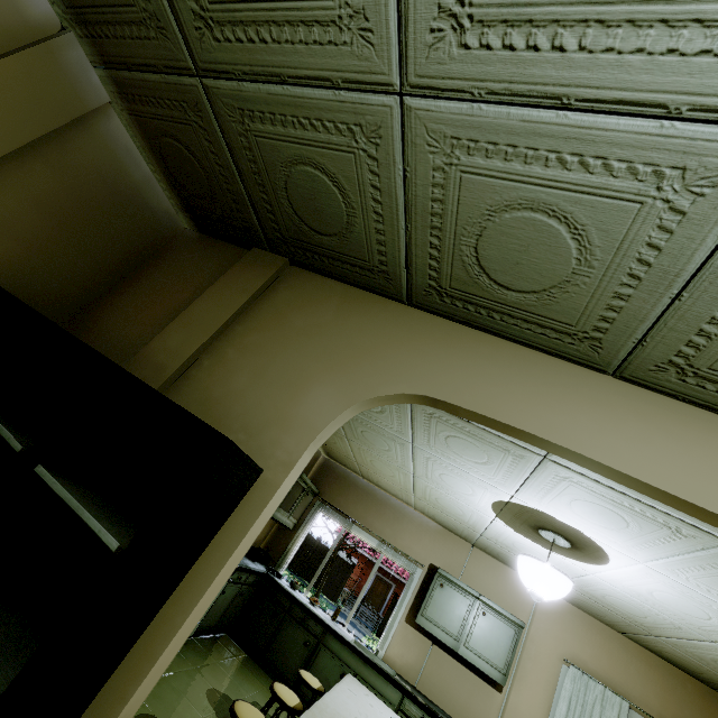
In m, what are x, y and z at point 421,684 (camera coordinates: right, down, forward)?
(0.82, 4.28, 4.72)

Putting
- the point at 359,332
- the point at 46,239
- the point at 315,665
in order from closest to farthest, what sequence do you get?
the point at 359,332, the point at 46,239, the point at 315,665

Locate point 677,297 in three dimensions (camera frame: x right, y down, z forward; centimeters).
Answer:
(105, -20, 119)

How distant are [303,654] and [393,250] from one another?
528 centimetres

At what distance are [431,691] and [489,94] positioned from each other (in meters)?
6.28

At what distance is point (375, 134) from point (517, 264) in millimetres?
730

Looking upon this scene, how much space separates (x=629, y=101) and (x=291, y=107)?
3.77ft

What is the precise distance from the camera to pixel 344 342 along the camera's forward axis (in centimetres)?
189

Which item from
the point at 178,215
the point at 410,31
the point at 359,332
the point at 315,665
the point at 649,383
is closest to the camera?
the point at 410,31

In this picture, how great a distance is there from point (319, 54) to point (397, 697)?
5961 mm

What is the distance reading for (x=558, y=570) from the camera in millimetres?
3068

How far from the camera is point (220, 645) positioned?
175 inches

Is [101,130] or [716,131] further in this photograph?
[101,130]

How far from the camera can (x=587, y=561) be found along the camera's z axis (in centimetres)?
342

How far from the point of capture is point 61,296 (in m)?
2.22

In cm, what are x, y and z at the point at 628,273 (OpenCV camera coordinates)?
(90, -29, 120)

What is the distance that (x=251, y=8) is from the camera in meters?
1.22

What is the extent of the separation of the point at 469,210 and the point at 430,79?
1.43 feet

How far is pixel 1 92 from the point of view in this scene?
65.8 inches

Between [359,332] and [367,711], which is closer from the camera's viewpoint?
[359,332]

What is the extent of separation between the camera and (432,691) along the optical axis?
4668mm

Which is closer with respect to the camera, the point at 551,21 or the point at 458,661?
the point at 551,21

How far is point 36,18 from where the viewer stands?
5.62ft
